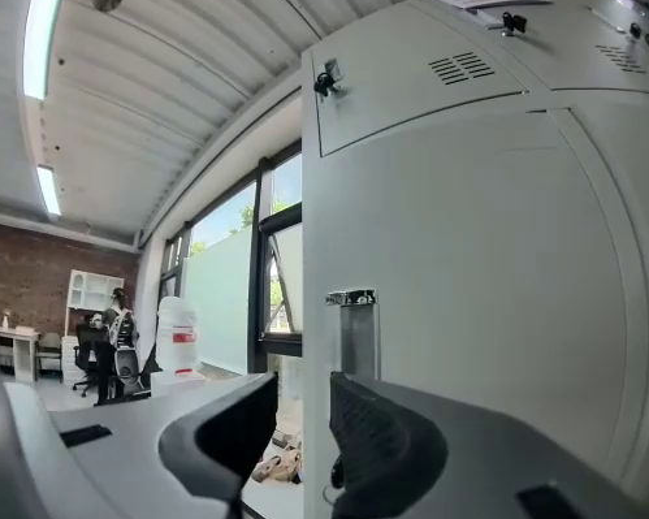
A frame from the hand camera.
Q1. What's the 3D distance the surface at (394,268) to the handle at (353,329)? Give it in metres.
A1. 0.060 m

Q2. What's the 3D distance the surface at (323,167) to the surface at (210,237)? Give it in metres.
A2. 2.209 m

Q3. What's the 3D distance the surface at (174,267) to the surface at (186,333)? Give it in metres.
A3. 2.041 m

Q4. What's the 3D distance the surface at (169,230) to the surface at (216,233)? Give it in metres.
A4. 1.434 m

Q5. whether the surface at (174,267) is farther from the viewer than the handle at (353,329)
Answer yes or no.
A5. yes

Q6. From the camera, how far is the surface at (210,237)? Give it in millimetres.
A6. 2018 mm

